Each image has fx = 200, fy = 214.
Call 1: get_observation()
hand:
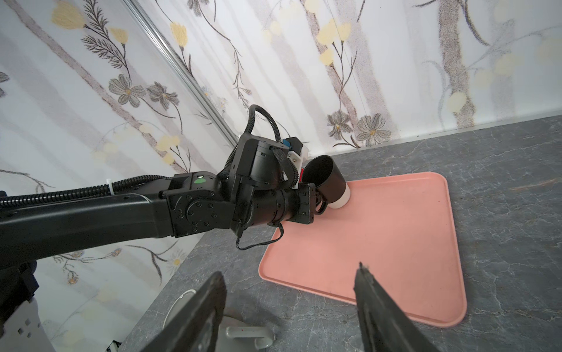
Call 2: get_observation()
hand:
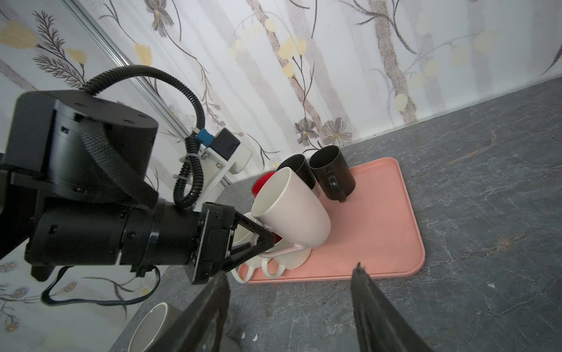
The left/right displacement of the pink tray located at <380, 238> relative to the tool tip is 16.3 cm right.
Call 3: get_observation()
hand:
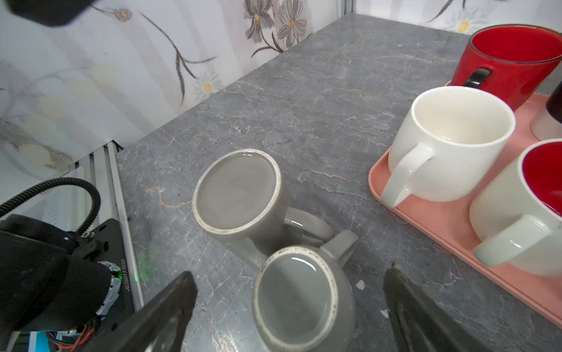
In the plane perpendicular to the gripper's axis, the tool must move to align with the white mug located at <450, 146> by 14.1 cm right and 2.7 cm up.
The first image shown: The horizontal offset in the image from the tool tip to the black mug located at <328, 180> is 9.3 cm right.
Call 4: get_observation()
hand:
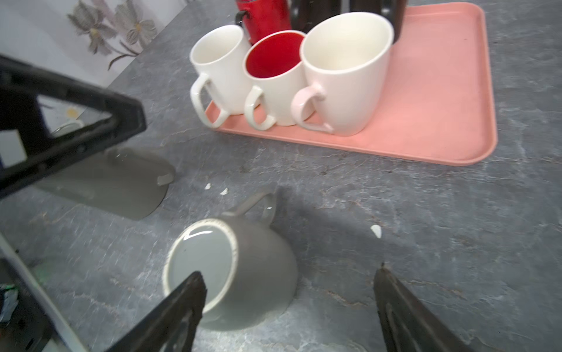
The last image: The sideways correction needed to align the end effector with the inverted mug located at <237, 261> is 2.9 cm left.
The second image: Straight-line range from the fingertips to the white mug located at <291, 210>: 15.6 cm.
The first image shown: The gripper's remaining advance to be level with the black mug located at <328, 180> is 31.8 cm.
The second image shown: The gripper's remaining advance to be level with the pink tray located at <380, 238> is 19.6 cm.
